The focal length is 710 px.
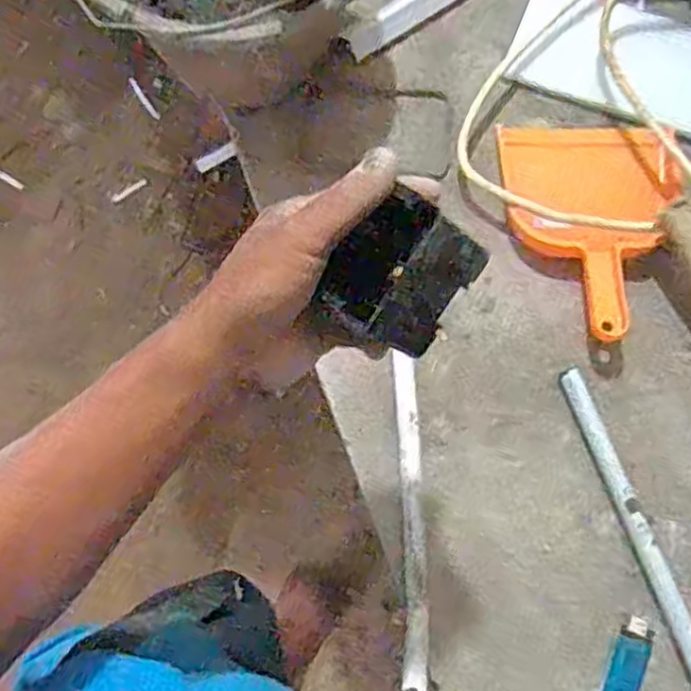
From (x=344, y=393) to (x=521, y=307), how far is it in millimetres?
171

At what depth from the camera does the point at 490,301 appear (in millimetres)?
621

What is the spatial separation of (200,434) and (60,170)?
1268 mm

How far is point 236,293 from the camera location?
0.338 metres

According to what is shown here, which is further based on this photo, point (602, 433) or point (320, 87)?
point (320, 87)

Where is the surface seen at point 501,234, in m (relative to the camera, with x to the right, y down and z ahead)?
(0.140, -0.099, 0.633)

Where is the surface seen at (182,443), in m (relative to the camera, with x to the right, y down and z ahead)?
(-0.079, 0.047, 0.352)

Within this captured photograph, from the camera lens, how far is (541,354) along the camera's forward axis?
0.607 m

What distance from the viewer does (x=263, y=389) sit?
357 mm

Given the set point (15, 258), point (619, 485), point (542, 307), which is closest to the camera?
point (619, 485)

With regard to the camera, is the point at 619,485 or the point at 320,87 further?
the point at 320,87

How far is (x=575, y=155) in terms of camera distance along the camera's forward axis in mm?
649

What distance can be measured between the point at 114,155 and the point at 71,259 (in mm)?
227

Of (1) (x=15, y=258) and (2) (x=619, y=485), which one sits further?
(1) (x=15, y=258)

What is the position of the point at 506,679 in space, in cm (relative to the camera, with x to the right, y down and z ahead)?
(12.1, 25.1, 55.0)

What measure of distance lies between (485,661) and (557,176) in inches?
16.16

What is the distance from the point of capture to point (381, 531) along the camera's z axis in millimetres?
585

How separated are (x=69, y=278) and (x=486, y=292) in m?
1.017

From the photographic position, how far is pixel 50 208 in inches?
56.20

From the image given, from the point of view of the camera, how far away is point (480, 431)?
59.0 cm

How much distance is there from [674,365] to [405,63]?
0.377 metres

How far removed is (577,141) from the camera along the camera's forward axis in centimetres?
65.6

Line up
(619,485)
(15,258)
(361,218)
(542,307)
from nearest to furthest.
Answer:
(361,218) → (619,485) → (542,307) → (15,258)
